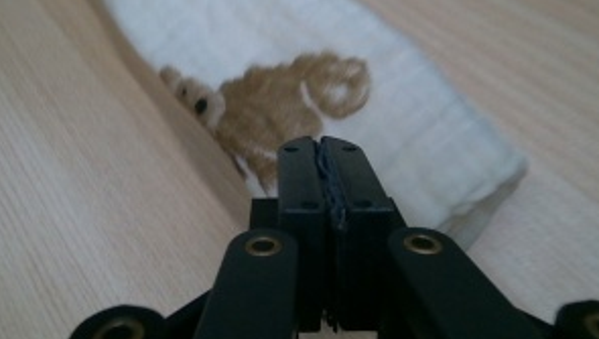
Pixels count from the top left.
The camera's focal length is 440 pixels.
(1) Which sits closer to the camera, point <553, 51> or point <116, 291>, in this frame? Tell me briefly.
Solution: Of point <553, 51> and point <116, 291>, nearest the camera position is point <116, 291>.
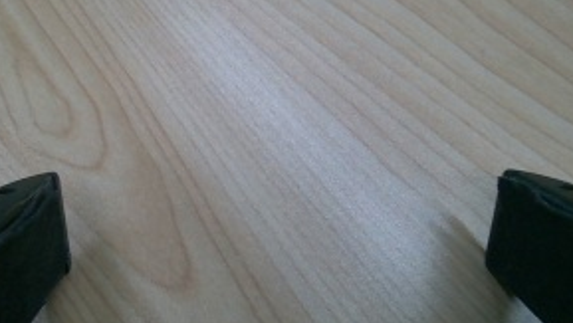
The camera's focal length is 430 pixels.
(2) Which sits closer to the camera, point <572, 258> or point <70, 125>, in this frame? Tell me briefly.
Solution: Of point <572, 258> and point <70, 125>, nearest the camera position is point <572, 258>.
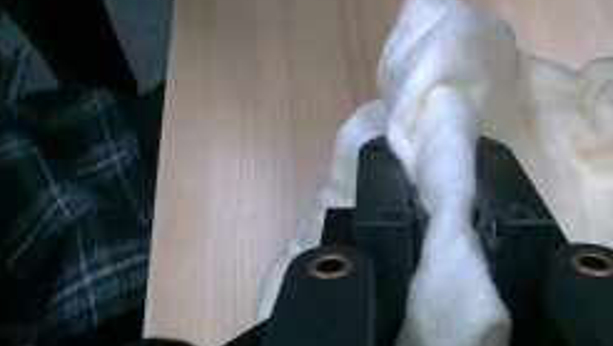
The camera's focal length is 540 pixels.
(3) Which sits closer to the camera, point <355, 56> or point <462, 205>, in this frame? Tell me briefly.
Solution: Of point <355, 56> and point <462, 205>, nearest the camera position is point <462, 205>.
